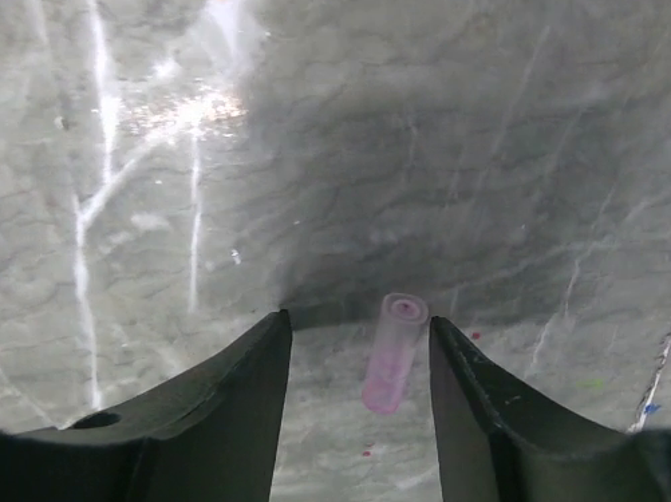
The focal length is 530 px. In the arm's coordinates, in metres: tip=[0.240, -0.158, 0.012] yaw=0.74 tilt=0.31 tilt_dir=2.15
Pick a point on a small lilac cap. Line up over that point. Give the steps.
Small lilac cap: pixel (395, 348)
Going straight down, the gripper lands at: (360, 317)
Error right in the picture ≈ 0.010 m
Error up in the picture ≈ -0.013 m
Picture right, in the arm's axes = (cos(yaw), sin(yaw)) = (cos(0.74), sin(0.74)) = (0.738, 0.674)
Picture up, in the arm's axes = (-sin(yaw), cos(yaw)) = (-0.674, 0.738)
Move = error right · picture right + error up · picture up = 0.010 · (0.738, 0.674) + (-0.013) · (-0.674, 0.738) = (0.016, -0.003) m
Target = tip + move = (0.240, -0.158) + (0.016, -0.003) = (0.256, -0.161) m
Length of the move = √(0.016² + (-0.003)²) = 0.016 m
Lined up before moving (within 0.02 m)? 0.016 < 0.02, so yes
